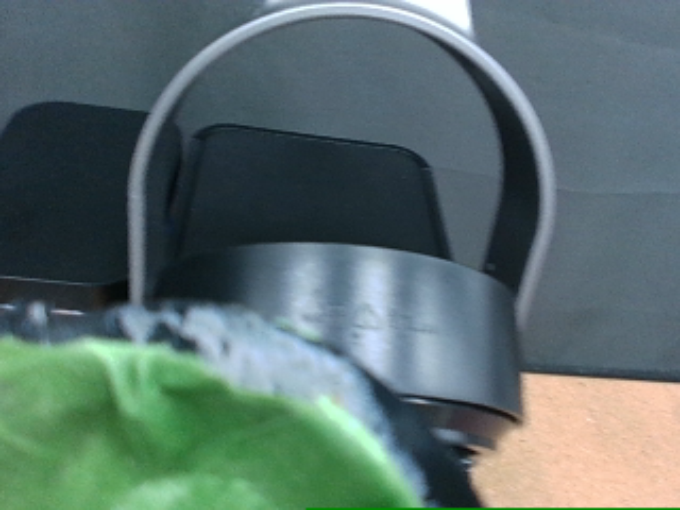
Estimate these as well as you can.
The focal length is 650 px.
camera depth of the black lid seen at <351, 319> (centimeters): 14.2
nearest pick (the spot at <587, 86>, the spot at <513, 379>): spot at <513, 379>
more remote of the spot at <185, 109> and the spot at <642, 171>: spot at <642, 171>
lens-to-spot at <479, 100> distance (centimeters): 50.0
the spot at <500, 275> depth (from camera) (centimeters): 20.9
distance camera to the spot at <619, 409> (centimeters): 63.1
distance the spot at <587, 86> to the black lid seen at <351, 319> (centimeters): 42.4
